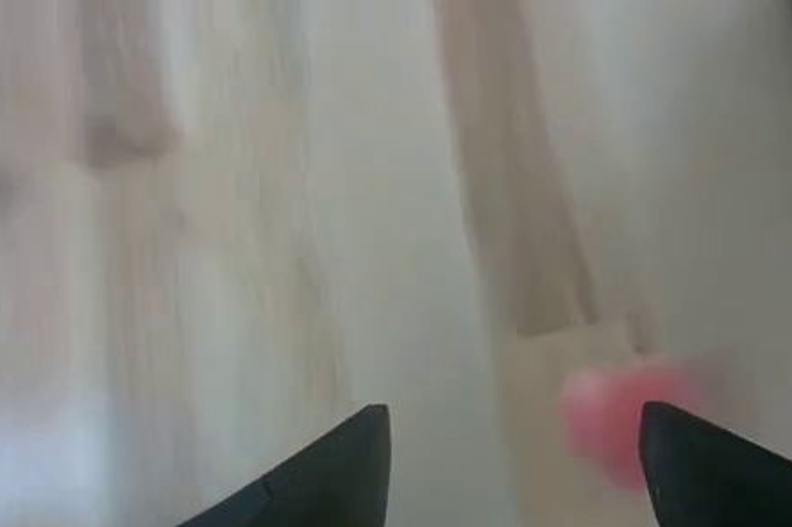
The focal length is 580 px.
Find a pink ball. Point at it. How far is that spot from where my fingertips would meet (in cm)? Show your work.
Where the fingertips would meet: at (518, 422), depth: about 10.9 cm
Pink ball: at (605, 393), depth: about 15.2 cm
Forward = object depth - fingertip depth = 15.2 - 10.9 = 4.3 cm
Right of the fingertips: about 2.7 cm
Down from the fingertips: about 0.0 cm
Distance = sqrt(forward^2 + right^2 + down^2) = sqrt(4.3^2 + 2.7^2 + 0.0^2) = 5.1 cm
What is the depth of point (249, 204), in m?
0.183
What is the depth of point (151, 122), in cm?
19.6
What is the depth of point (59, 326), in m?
0.194
